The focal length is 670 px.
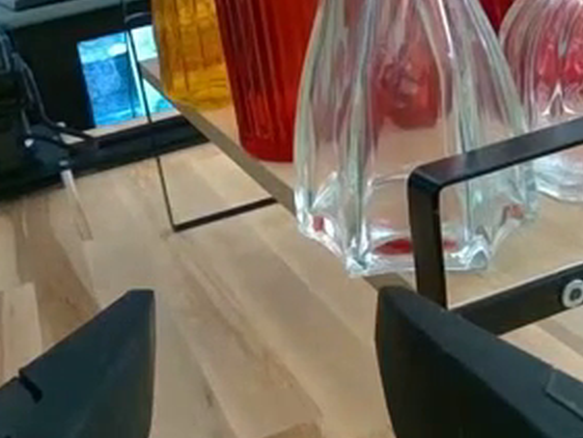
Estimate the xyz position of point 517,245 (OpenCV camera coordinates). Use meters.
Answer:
(0.056, 0.007, 0.179)

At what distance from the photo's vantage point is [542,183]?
0.196m

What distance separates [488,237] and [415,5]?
0.194 feet

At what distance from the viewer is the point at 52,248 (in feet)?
1.877

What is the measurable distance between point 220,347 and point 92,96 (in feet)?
2.829

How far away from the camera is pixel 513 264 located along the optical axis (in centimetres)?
17.5

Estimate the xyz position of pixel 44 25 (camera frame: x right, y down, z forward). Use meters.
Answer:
(-0.406, -0.317, 1.060)

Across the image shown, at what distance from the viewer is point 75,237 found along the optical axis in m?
0.585

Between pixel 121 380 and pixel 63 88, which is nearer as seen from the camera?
pixel 121 380

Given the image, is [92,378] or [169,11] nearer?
[92,378]

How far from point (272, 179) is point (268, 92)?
0.111 feet

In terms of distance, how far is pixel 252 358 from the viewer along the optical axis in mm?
399

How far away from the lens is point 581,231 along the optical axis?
184mm

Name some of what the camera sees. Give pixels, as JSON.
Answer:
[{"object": "clear vases", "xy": [405, 138]}]

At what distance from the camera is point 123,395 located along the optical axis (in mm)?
78

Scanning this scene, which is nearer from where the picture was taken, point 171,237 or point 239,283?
point 239,283

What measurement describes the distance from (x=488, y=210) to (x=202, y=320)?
1.001 ft

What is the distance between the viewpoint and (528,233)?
0.601 ft
